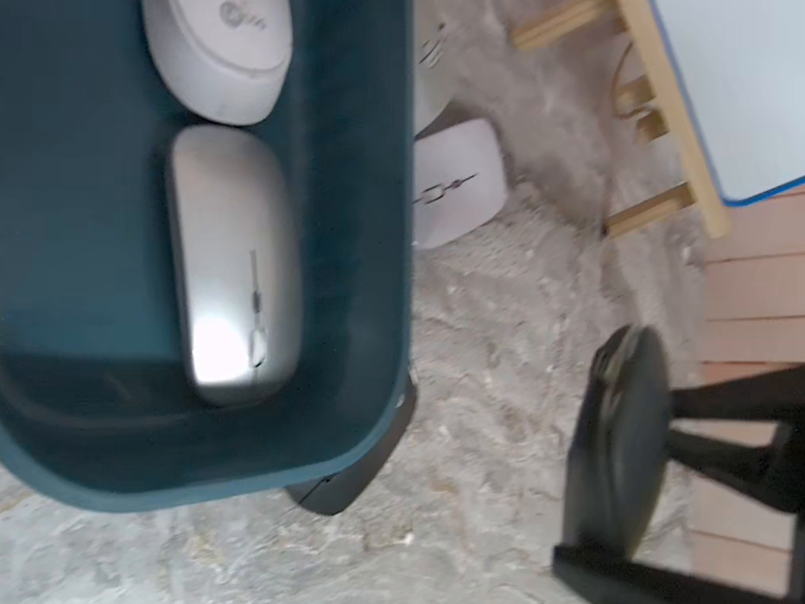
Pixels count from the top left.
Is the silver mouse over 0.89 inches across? Yes.
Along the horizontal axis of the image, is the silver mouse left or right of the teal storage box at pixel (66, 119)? right
